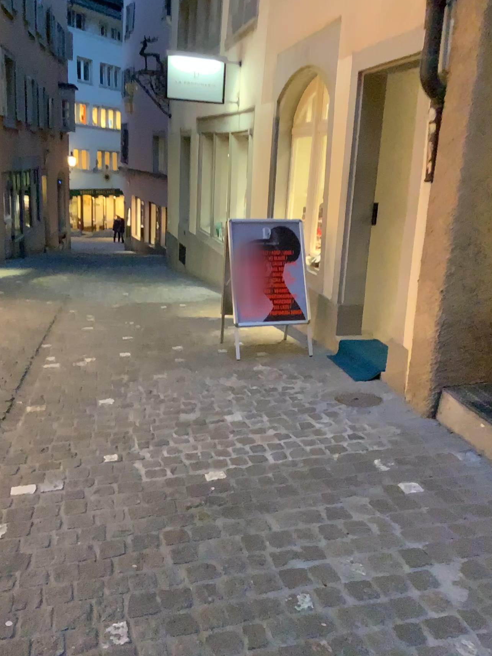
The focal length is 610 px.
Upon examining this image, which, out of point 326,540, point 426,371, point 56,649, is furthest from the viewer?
point 426,371

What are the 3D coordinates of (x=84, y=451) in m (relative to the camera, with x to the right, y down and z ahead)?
(-0.80, 0.62, 3.04)

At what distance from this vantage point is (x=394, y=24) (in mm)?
3847

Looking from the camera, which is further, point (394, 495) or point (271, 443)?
point (271, 443)

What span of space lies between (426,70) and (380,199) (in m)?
1.75

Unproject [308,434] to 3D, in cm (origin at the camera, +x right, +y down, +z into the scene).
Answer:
(34, 57, 327)

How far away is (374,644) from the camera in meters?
1.80

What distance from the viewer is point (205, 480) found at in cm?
276

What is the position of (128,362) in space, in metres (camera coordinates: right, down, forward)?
(-0.89, 0.26, 4.59)

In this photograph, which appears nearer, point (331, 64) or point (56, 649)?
point (56, 649)

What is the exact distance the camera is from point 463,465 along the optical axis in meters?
2.91

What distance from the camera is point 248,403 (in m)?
3.74

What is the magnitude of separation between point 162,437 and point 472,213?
2.04 m

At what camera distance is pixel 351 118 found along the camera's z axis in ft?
15.0

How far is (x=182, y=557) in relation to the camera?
7.17ft

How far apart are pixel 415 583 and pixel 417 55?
2902 mm

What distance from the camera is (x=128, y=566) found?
213 cm

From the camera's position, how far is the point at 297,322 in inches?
195

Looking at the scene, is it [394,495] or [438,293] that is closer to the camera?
[394,495]

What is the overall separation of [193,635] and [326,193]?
377 centimetres

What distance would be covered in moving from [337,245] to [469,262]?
157cm

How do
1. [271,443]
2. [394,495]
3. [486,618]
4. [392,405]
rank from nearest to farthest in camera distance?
1. [486,618]
2. [394,495]
3. [271,443]
4. [392,405]

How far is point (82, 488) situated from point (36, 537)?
379 mm
